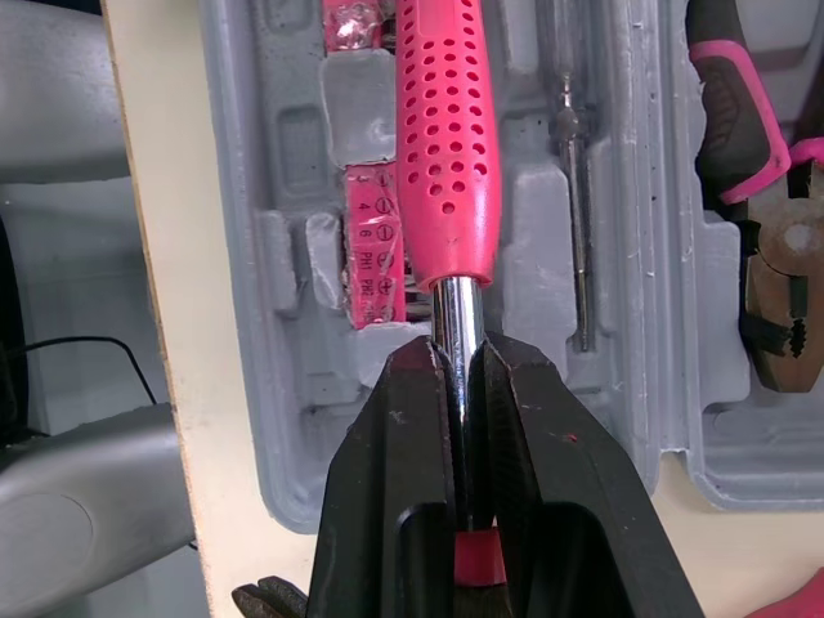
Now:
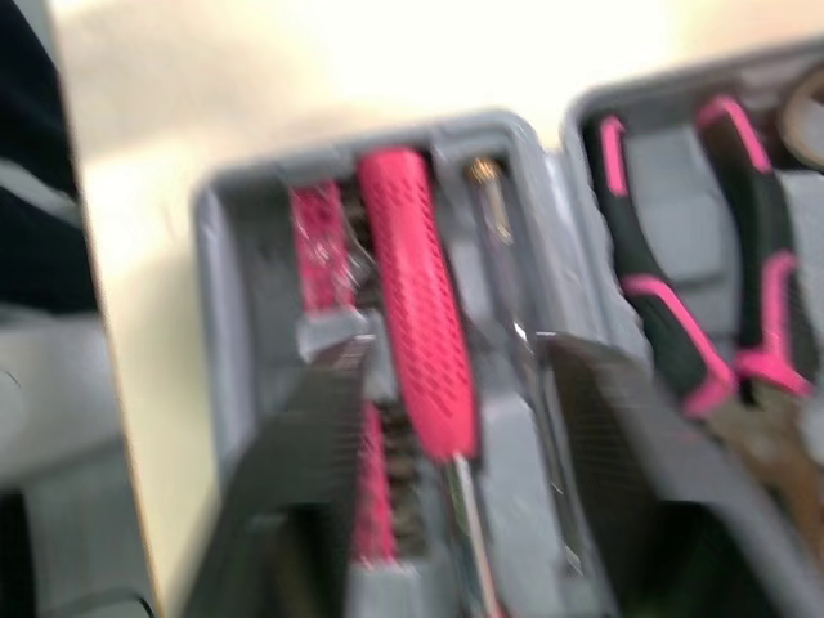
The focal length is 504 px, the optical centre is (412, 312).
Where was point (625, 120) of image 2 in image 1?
out of view
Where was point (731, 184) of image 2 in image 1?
out of view
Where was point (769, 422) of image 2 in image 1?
[812, 211]
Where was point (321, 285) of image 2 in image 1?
[342, 12]
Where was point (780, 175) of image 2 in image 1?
out of view
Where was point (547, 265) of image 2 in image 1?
[614, 12]
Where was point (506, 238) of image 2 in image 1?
out of view
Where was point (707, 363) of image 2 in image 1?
[766, 143]
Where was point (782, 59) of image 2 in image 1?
out of view
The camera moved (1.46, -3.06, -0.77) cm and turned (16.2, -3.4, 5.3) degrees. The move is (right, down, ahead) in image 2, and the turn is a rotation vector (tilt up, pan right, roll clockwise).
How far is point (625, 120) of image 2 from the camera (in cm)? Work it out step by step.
Same point in image 1: out of view, so can't triangulate
Depth ≈ 16.4 cm
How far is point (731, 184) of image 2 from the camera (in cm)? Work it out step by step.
Same point in image 1: out of view, so can't triangulate
Depth ≈ 15.6 cm
